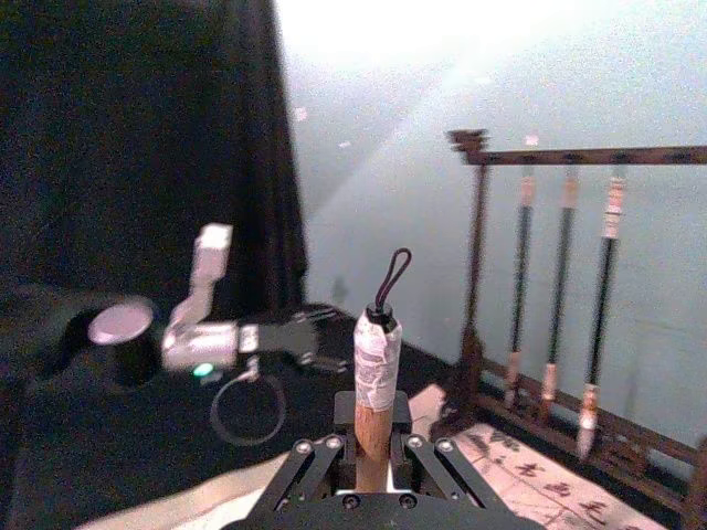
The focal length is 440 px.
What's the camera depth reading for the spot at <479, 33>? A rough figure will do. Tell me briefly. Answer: 59cm or so.
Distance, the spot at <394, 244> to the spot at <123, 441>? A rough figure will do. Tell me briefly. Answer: I'd say 53cm.
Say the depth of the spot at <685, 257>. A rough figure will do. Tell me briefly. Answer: Around 44cm.
